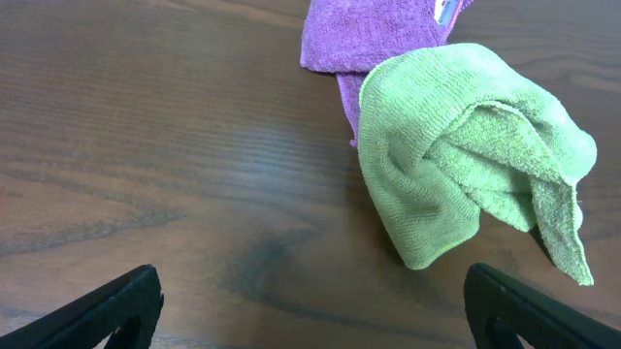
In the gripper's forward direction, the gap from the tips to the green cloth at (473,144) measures 3 in.
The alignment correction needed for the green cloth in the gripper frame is 3 in to the right and 1 in up.
